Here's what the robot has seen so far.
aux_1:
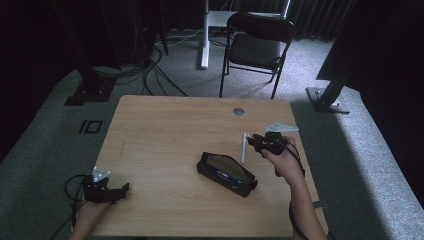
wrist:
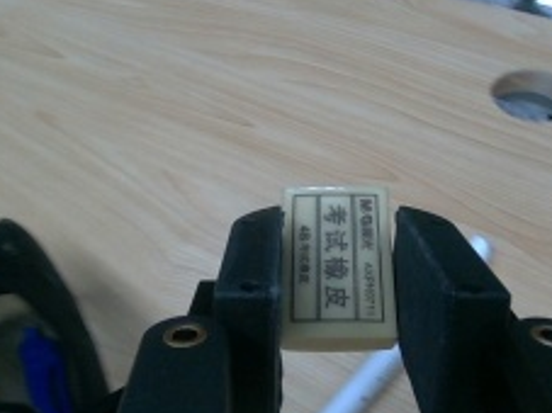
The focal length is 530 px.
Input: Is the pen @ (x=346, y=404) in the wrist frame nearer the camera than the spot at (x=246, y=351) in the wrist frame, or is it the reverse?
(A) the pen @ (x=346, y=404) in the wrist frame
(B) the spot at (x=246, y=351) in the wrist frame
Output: B
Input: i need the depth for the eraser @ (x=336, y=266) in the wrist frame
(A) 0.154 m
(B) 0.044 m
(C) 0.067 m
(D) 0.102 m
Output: D
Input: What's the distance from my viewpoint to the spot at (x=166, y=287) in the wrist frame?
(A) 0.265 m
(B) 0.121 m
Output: A
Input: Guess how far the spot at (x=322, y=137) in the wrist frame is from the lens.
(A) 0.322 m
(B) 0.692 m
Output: A
